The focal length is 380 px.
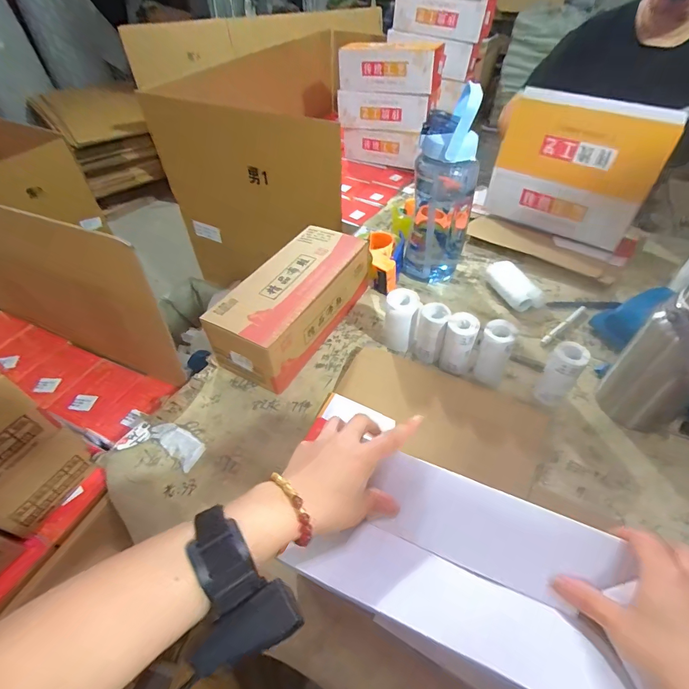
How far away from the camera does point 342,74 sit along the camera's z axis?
1347 mm

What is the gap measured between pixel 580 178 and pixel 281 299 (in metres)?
0.697

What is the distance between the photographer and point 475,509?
1.144 ft

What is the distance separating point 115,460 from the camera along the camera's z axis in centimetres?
53.3

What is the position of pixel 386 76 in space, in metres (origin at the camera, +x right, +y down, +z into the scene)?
(0.140, -0.895, 1.277)

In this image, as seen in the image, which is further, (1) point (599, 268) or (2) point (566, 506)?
(1) point (599, 268)

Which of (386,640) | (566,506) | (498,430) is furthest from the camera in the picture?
(498,430)

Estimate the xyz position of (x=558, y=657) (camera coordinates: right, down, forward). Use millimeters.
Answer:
(162, 236, 288)

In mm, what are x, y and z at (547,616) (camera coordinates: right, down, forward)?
(164, 220, 309)

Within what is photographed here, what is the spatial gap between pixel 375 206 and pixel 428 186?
51.3cm

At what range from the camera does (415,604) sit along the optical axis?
0.313 metres

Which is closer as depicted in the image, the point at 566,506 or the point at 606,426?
the point at 566,506

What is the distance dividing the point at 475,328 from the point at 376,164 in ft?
3.935

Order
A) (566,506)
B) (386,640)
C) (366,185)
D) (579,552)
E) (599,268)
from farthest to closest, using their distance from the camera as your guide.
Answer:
(366,185) → (599,268) → (566,506) → (386,640) → (579,552)

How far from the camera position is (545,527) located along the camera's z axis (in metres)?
0.332

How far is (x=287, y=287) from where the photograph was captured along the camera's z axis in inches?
24.44

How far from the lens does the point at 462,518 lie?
0.349 m

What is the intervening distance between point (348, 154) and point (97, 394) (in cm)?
125.3

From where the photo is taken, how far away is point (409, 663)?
1.284 ft

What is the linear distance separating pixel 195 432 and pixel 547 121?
0.912 meters

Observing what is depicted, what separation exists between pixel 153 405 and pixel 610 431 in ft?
2.370

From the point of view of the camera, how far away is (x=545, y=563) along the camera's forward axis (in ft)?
1.072

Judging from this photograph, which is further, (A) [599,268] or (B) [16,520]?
(A) [599,268]
